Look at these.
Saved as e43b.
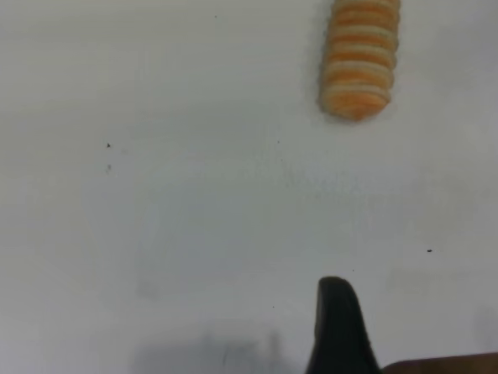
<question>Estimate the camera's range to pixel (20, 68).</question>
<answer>About 19.1 inches.</answer>
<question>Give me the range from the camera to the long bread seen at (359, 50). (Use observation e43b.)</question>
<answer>About 17.8 inches.</answer>
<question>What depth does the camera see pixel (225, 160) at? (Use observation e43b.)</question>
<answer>About 18.3 inches.</answer>
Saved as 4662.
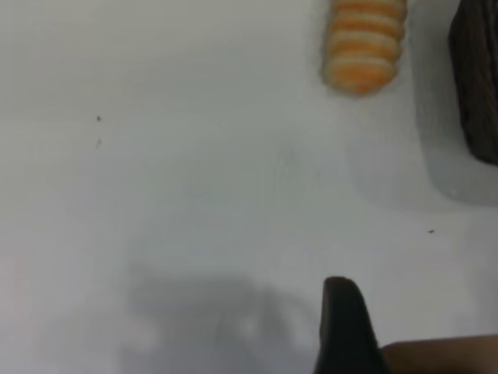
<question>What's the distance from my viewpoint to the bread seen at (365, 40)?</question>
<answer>About 16.6 inches.</answer>
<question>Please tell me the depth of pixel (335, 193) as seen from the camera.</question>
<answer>About 17.3 inches.</answer>
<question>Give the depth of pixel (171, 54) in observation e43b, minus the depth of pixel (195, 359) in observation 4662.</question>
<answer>3.3 inches.</answer>
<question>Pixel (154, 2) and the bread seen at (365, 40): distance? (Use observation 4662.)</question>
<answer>About 7.5 inches.</answer>
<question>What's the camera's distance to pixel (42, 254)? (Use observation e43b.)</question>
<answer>About 17.3 inches.</answer>
